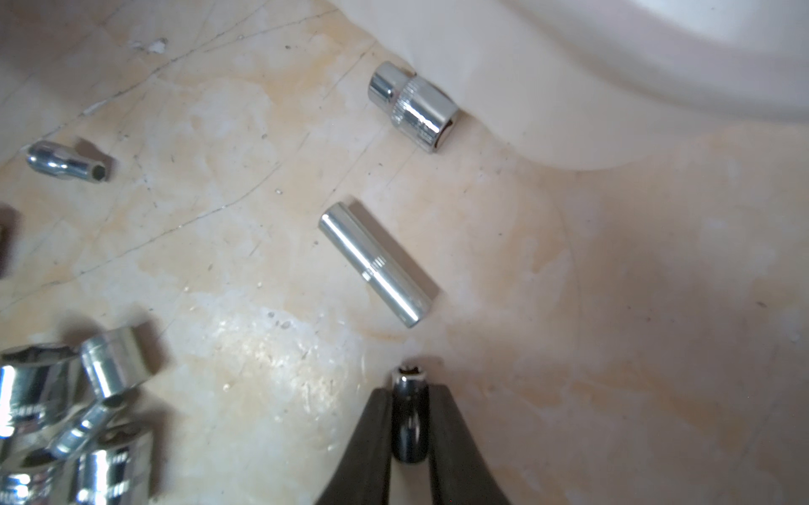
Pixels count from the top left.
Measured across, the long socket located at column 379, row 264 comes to 11 millimeters.
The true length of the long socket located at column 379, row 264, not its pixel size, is 47 millimeters.
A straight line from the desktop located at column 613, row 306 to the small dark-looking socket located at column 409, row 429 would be 81 millimeters long.
